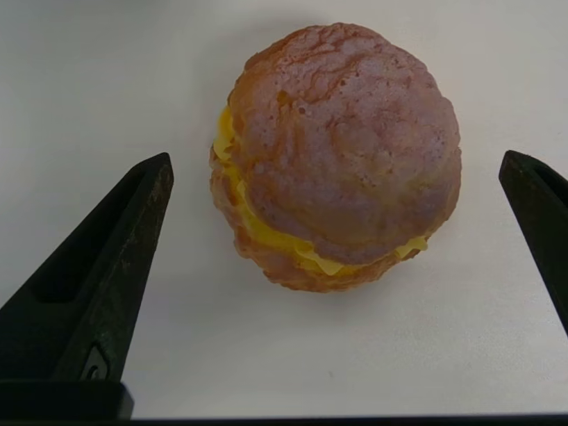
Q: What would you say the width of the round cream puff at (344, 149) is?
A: Probably around 7.1 cm.
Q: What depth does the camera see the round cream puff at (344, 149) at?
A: Looks like 10.5 cm.
